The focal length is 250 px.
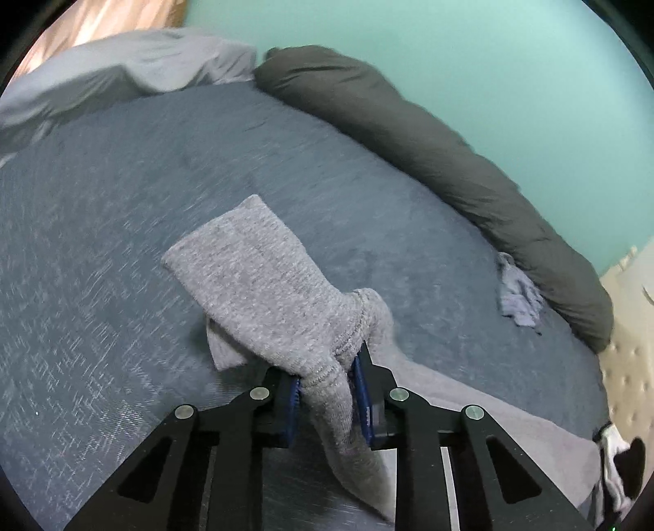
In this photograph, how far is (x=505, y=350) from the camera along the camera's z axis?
36.3 cm

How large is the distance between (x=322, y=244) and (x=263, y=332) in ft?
0.718

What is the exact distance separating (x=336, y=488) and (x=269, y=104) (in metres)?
0.765

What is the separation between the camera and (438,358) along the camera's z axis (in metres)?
0.275

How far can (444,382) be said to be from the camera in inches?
9.47

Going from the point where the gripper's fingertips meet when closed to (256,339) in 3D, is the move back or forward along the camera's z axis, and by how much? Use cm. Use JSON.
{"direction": "back", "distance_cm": 3.8}

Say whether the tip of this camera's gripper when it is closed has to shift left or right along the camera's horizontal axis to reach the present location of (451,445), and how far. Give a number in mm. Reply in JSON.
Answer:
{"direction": "right", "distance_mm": 41}

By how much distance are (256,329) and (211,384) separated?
0.334 ft

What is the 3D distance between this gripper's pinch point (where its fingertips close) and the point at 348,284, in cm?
15.4

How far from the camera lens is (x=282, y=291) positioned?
101mm

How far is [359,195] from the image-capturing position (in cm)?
42.5

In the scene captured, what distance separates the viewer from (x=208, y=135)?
34.7 cm

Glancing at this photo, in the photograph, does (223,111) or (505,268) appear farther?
(505,268)

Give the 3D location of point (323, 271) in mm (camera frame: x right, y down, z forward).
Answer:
(-5, -9, 275)

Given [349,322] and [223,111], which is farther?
[223,111]

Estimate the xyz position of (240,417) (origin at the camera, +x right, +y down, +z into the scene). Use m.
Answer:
(-0.026, 0.041, 0.065)

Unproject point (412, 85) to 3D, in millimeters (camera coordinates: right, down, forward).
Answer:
(301, -695, 666)

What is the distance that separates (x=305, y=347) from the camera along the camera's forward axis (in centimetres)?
9.4

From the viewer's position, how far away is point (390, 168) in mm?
600

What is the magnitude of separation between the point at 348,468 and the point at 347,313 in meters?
0.076

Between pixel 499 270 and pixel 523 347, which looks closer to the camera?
pixel 523 347

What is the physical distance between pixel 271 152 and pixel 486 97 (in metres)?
0.820

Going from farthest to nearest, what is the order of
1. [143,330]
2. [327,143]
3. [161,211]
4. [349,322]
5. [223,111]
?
[327,143]
[223,111]
[161,211]
[143,330]
[349,322]

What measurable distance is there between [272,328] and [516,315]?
59.2 centimetres

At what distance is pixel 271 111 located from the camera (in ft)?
1.708

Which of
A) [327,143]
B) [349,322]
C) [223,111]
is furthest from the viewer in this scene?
[327,143]

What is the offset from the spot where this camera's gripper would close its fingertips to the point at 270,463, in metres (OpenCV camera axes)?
(-0.040, 0.093, 0.008)
